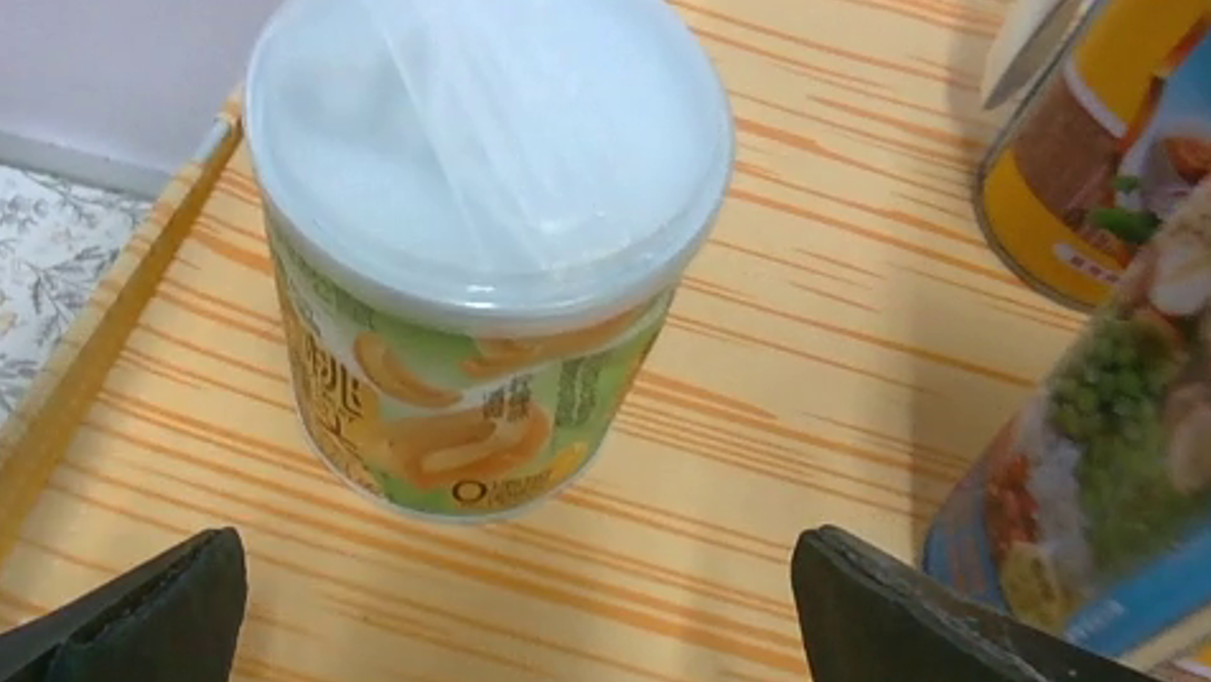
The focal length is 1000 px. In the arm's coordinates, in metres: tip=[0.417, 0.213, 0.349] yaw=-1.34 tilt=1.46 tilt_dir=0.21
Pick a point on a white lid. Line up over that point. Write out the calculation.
White lid: at (492, 125)
Where the gripper would land: (497, 663)
Gap right in the picture ≈ -0.007 m
Gap up in the picture ≈ 0.052 m
Picture right, in the arm's axes = (cos(yaw), sin(yaw)) = (cos(-1.34), sin(-1.34)) = (0.229, -0.973)
Picture up, in the arm's axes = (-sin(yaw), cos(yaw)) = (0.973, 0.229)
Move = gap right × picture right + gap up × picture up = -0.007 × (0.229, -0.973) + 0.052 × (0.973, 0.229) = (0.049, 0.019) m
Target = tip + move = (0.417, 0.213) + (0.049, 0.019) = (0.466, 0.232) m
Length of the move = √(0.049² + 0.019²) = 0.053 m
Already lined up (within 0.02 m)? 0.053 ≥ 0.02, so no
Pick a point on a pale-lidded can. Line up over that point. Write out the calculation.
Pale-lidded can: at (1209, 19)
Where the gripper would land: (497, 663)
Gap right in the picture ≈ 0.130 m
Gap up in the picture ≈ 0.103 m
Picture right, in the arm's axes = (cos(yaw), sin(yaw)) = (cos(-1.34), sin(-1.34)) = (0.229, -0.973)
Picture up, in the arm's axes = (-sin(yaw), cos(yaw)) = (0.973, 0.229)
Move = gap right × picture right + gap up × picture up = 0.130 × (0.229, -0.973) + 0.103 × (0.973, 0.229) = (0.130, -0.103) m
Target = tip + move = (0.417, 0.213) + (0.130, -0.103) = (0.547, 0.110) m
Length of the move = √(0.130² + (-0.103)²) = 0.166 m
Already lined up (within 0.02 m)? 0.166 ≥ 0.02, so no
